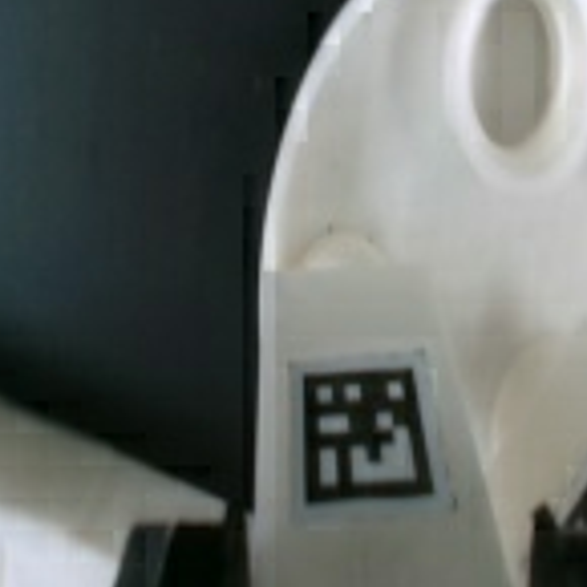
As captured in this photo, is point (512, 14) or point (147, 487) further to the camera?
point (147, 487)

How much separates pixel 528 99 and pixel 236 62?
0.251 ft

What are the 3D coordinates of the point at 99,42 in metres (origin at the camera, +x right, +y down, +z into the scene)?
(-0.051, -0.038, 0.173)

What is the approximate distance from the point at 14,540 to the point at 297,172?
0.084m

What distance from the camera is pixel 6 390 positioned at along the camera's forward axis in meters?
0.189

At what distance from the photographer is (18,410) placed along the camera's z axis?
0.189 metres

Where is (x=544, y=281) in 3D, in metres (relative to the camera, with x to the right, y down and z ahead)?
(0.066, -0.002, 0.163)

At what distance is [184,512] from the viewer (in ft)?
0.586

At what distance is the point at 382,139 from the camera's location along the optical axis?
0.535 feet

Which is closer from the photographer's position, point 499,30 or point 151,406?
point 499,30

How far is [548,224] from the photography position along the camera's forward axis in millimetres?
161

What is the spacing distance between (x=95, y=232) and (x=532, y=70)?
12.0 cm

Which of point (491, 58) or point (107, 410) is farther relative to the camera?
point (107, 410)

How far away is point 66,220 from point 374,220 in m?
0.084

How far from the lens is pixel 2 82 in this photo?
177mm

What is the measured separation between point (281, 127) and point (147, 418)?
6.1cm

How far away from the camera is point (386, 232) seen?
0.168 m

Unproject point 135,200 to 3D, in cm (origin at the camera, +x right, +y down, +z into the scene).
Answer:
(-4.3, -1.4, 17.8)

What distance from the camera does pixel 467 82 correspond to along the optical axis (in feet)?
0.519

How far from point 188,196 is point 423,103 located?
2.55 inches

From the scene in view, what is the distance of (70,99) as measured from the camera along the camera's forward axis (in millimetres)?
176
